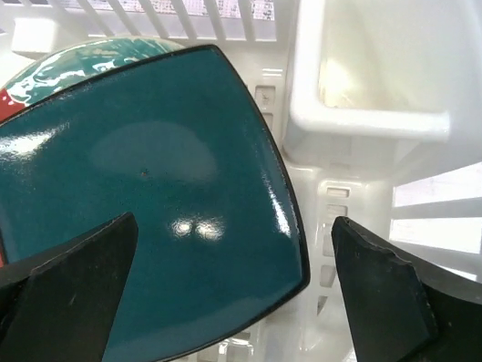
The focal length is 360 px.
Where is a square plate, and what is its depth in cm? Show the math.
Pixel: (138, 198)
Edges: (88, 80), (201, 347)
Size in the image = √((201 − 88)² + (347 − 80)²) = 290 px
Physical size ≈ 17.5 cm
Distance from the camera = focal length × physical size / size in the image = 360 × 17.5 / 290 = 21.7 cm
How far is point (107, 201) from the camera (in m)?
0.21
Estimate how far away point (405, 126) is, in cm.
16.4
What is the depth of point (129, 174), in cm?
21.4
